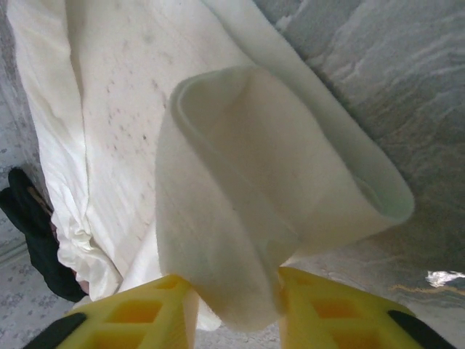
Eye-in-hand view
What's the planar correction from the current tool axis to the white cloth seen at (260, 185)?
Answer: right by 0.007 m and up by 0.033 m
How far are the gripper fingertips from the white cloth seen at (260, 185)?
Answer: 0.034 m
